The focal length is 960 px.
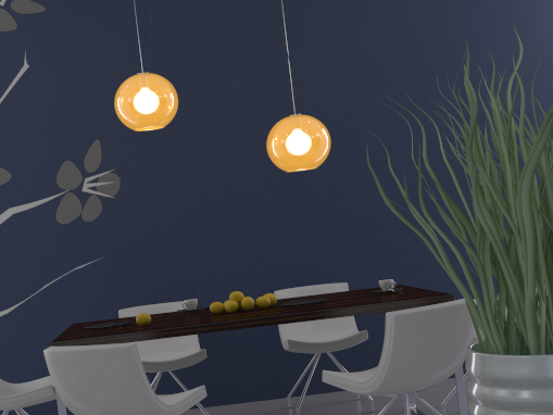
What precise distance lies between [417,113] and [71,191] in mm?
2549

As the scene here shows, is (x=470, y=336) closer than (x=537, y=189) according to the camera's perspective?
No

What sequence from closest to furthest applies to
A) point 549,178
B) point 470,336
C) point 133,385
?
point 549,178, point 133,385, point 470,336

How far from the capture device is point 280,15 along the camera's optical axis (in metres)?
7.02

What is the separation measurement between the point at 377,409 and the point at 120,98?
8.47 feet

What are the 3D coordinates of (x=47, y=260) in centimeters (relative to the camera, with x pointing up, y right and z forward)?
(-37, -164, 677)

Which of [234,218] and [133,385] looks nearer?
[133,385]

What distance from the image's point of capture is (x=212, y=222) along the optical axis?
691cm

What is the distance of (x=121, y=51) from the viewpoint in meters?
6.88

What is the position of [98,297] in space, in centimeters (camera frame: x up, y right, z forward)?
(-64, -127, 680)

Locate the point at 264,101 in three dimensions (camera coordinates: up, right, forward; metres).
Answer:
(0.76, -0.09, 6.98)

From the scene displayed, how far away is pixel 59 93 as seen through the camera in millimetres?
6825

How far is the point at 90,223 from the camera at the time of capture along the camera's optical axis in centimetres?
682

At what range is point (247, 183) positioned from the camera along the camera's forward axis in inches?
274

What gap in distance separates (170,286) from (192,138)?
3.52ft

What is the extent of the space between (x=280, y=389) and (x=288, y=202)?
1.35 m

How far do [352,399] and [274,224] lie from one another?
53.1 inches

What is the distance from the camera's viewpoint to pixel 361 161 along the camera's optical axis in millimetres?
7041

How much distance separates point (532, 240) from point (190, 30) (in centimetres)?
641

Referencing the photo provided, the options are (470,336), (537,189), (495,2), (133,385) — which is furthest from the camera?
(495,2)

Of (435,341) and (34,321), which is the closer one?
(435,341)

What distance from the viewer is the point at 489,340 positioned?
767 millimetres

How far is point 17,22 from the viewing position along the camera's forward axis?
681cm
